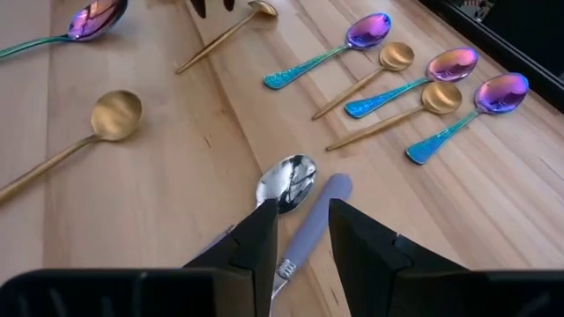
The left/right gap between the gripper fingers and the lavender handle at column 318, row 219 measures 1.6 cm right.
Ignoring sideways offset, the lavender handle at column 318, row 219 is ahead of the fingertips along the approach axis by 7.5 cm.
